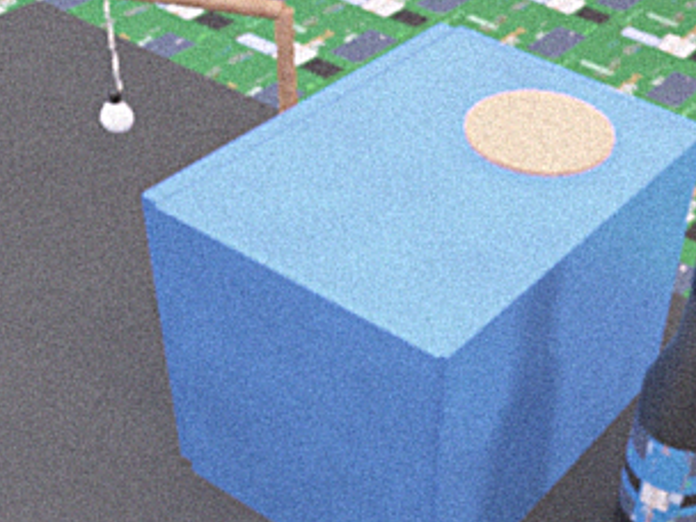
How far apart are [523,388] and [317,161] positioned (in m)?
0.181

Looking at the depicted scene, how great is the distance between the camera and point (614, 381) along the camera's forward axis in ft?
2.719

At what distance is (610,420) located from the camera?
2.815ft

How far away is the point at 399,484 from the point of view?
677 millimetres

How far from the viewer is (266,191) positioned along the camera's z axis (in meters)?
0.712

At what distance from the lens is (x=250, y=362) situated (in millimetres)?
716

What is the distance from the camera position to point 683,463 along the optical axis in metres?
0.688

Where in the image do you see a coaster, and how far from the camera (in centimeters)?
(539,133), 75.5 centimeters

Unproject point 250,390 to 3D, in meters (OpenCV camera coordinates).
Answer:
(-0.057, 0.077, 0.731)

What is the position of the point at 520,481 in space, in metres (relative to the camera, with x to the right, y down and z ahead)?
(0.110, 0.141, 0.760)

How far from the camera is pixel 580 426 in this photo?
2.657ft

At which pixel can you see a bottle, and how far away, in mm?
[683,424], 670 mm

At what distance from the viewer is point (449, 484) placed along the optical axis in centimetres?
66.8
